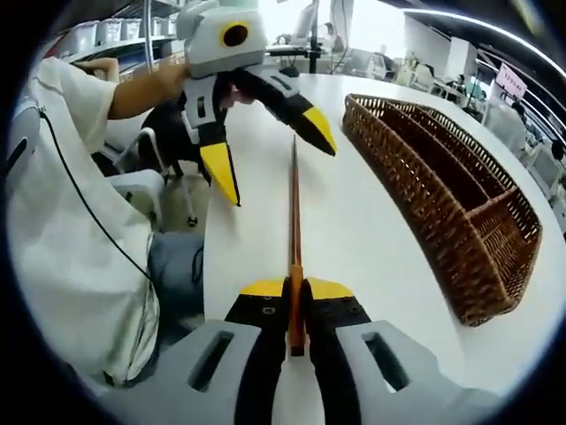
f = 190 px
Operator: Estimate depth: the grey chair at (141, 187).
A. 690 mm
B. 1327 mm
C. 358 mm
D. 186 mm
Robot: C.
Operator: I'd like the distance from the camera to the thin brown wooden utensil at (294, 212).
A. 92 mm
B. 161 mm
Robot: B.
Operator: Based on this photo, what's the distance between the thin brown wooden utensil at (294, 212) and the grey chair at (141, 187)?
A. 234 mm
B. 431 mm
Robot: B.
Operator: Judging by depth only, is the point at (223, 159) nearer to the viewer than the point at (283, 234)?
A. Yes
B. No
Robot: A.
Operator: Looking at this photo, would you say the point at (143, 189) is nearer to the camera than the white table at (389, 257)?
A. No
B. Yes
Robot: A.
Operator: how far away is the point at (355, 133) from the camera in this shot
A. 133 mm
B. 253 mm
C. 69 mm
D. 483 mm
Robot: B.
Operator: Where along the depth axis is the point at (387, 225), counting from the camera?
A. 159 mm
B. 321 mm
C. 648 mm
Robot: A.
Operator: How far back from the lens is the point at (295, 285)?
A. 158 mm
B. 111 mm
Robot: B.
